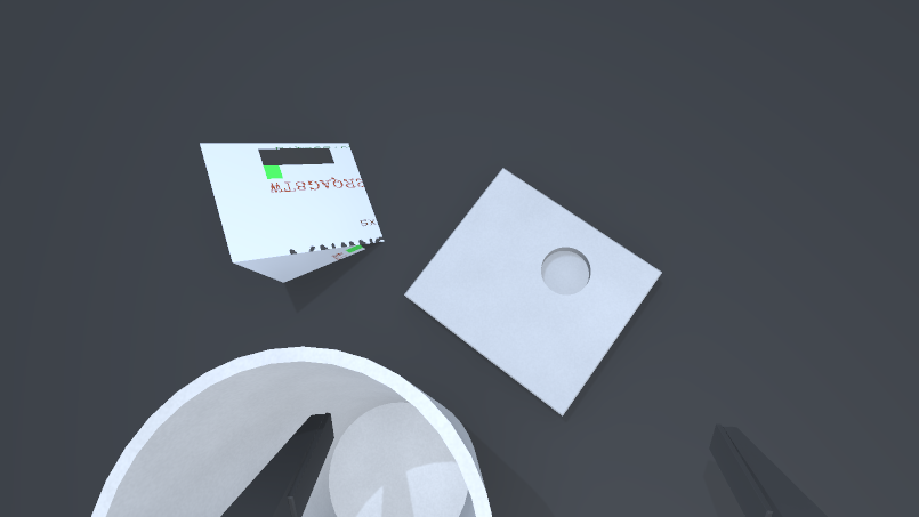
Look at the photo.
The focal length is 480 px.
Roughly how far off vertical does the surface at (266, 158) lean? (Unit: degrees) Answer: 52 deg
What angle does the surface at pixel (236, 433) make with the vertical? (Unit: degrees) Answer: 8 deg
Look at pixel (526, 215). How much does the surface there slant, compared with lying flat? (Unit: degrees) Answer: 0 deg
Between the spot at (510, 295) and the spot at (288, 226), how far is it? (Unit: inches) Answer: 3.4 in
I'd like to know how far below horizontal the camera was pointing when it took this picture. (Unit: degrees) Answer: 74 deg
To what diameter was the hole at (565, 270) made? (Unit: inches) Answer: 0.7 in
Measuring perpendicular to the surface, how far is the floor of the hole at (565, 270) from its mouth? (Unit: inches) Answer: 0.2 in
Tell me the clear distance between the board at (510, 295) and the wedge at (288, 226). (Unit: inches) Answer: 0.9 in
